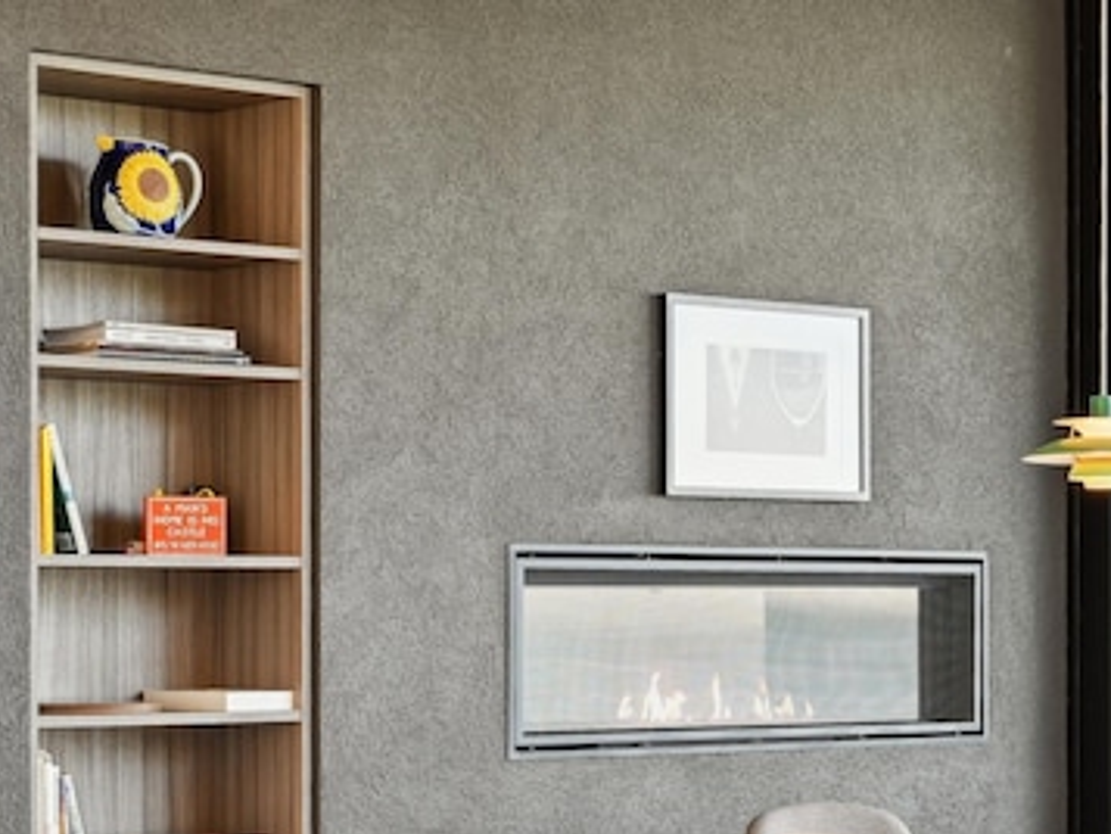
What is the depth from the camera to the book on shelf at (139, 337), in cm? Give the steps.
Opposite edges: (41, 335), (238, 338)
Actual size across the view ≈ 35.6 cm
Size in pixels = √((238 - 41)² + (338 - 335)²) = 197 px
Focal length ≈ 2880 px
Distance from the camera = focal length × actual size / size in pixels = 2880 × 35.6 / 197 = 520.4 cm
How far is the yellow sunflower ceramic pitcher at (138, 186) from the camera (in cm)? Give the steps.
Opposite edges: (87, 188), (204, 188)
Actual size across the view ≈ 21.1 cm
Size in pixels = 204 - 87 = 117 px
Distance from the camera = focal length × actual size / size in pixels = 2880 × 21.1 / 117 = 519.4 cm
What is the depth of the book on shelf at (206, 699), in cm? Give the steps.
Opposite edges: (139, 700), (295, 700)
Actual size across the view ≈ 28.7 cm
Size in pixels = 295 - 139 = 156 px
Distance from the camera = focal length × actual size / size in pixels = 2880 × 28.7 / 156 = 529.8 cm
